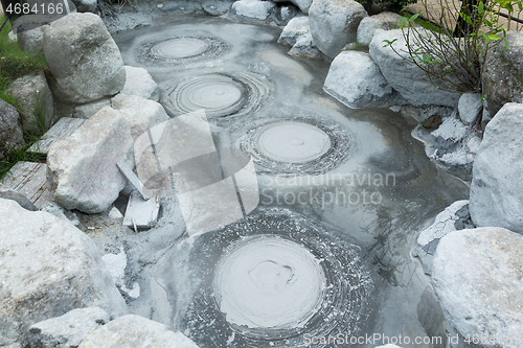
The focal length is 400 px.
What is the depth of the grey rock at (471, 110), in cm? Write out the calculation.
Opposite edges: (470, 92), (470, 124)
True size ≈ 29.8 cm
Apparent size = 124 - 92 = 32 px
Distance from the camera = focal length × true size / apparent size = 400 × 29.8 / 32 = 372.5 cm
